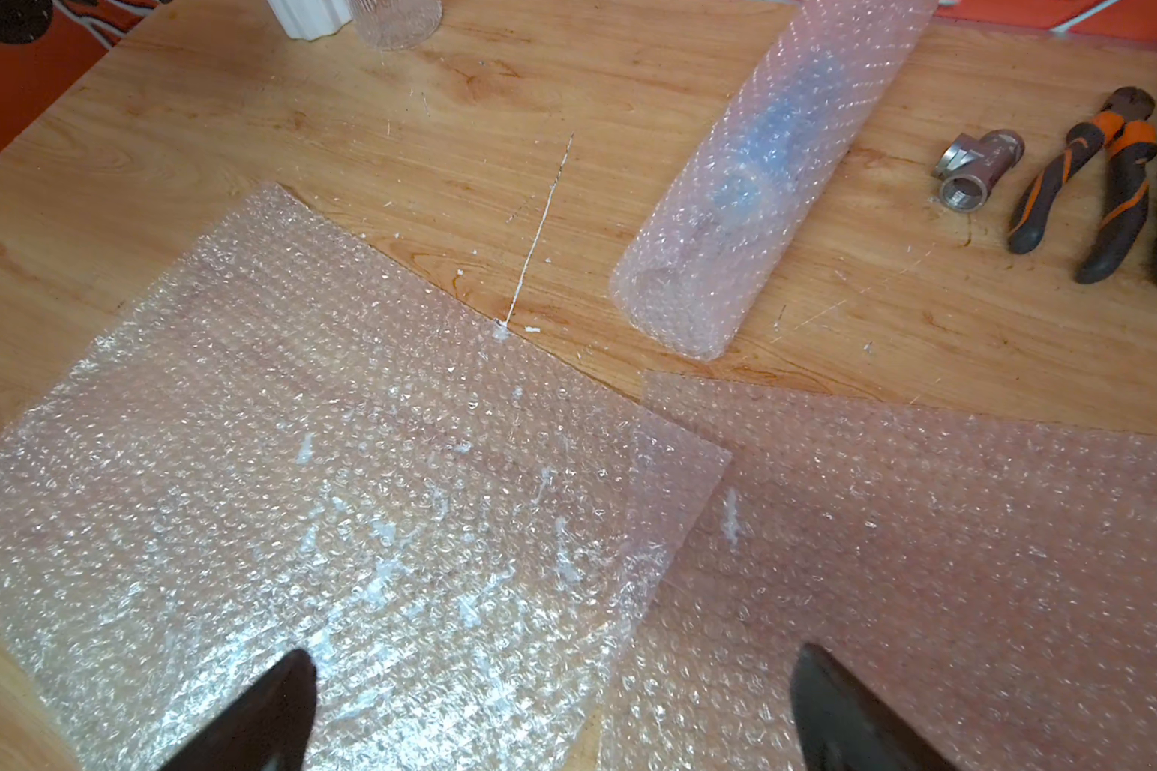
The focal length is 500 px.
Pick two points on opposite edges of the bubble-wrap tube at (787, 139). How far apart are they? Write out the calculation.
Actual size ≈ 7.3 cm
Endpoints: (730, 104), (834, 168)
Apparent size = √((834 − 730)² + (168 − 104)²) = 122 px
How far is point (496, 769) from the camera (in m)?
0.23
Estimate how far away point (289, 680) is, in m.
0.09
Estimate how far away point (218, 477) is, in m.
0.31
